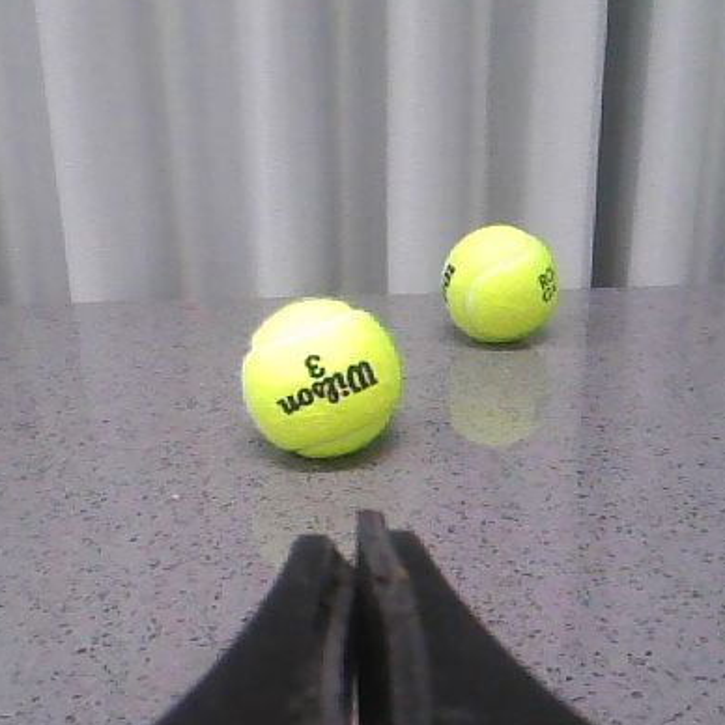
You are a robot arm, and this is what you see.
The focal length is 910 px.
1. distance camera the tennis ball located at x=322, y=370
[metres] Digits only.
0.365
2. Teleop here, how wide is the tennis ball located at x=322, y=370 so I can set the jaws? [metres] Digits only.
0.066
